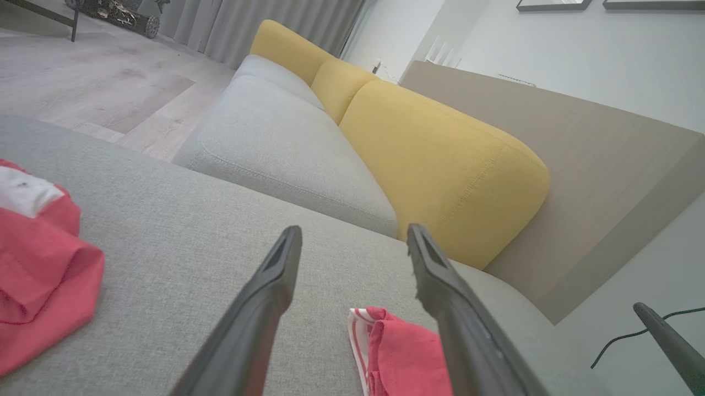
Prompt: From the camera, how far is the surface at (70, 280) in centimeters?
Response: Depth: 16.6 cm.

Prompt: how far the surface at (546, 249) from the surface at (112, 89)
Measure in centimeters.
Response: It's about 189.1 cm.

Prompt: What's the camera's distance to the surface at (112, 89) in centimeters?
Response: I'd say 122.6 cm.

